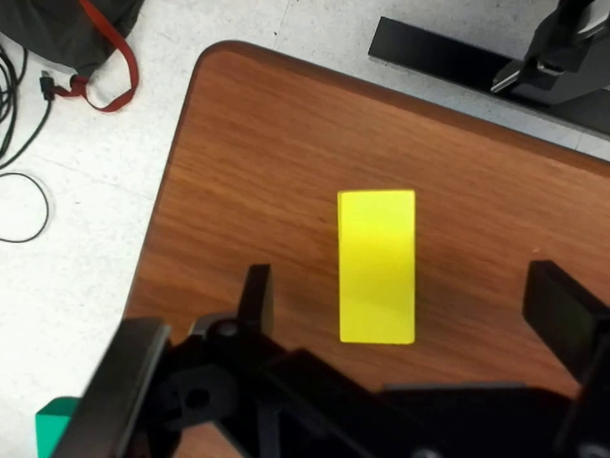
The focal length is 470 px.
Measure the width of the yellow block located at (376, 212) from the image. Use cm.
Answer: 2.8
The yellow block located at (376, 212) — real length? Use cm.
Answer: 5.8
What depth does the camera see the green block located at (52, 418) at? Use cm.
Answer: 17.5
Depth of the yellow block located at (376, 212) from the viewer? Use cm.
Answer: 17.5
